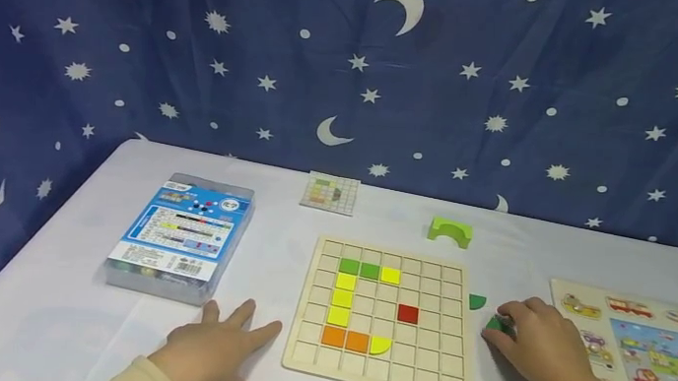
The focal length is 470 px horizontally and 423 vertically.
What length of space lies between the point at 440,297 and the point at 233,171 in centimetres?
39.3

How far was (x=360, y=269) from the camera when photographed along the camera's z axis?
66.5 centimetres

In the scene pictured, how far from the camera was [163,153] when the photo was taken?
0.796 metres

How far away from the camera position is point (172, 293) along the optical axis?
22.64 inches

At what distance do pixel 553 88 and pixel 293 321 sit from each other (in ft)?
1.609

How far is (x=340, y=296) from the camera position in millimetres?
625

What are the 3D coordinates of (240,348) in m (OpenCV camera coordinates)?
(-0.099, 0.175, 0.476)

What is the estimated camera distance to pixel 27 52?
57.8cm

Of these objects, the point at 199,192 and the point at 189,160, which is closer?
the point at 199,192

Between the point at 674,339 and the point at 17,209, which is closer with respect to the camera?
the point at 17,209

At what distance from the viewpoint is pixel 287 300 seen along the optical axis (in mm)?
608

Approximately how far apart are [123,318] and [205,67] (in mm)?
388

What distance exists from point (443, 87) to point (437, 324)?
354 mm

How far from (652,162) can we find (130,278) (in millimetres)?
758

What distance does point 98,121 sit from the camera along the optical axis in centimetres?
74.1

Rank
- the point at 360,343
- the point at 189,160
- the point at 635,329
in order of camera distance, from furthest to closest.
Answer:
the point at 189,160, the point at 635,329, the point at 360,343

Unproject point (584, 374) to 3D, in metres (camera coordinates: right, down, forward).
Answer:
(0.259, 0.216, 0.514)

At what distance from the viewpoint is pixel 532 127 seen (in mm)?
703

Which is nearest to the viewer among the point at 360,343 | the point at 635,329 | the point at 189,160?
the point at 360,343

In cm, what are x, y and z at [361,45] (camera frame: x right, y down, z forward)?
(2.9, -21.0, 60.7)

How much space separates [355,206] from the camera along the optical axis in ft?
2.530

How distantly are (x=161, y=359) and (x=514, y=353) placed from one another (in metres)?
0.384
